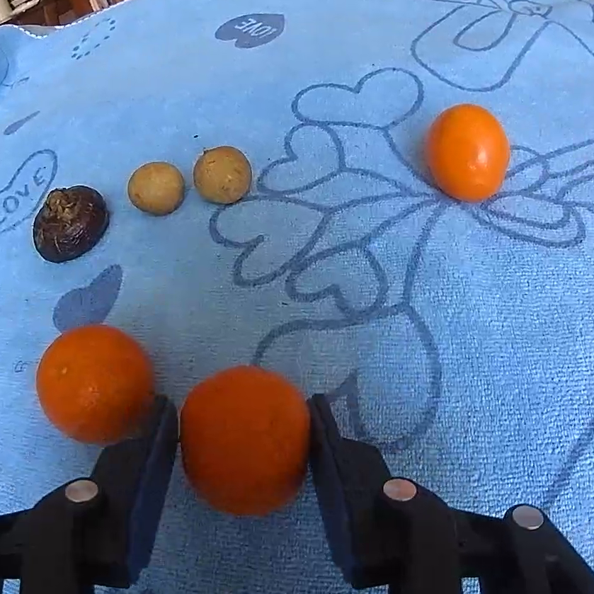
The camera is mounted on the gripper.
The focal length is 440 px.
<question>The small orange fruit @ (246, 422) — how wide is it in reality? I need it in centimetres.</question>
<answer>3.2 cm</answer>
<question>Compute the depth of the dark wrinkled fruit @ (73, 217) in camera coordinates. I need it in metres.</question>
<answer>0.189 m</answer>
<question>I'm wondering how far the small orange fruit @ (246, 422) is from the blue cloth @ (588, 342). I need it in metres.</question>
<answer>0.117 m</answer>
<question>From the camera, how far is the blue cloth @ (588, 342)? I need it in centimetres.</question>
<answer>11.1 cm</answer>
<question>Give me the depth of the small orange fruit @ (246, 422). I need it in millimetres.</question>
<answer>98 mm</answer>
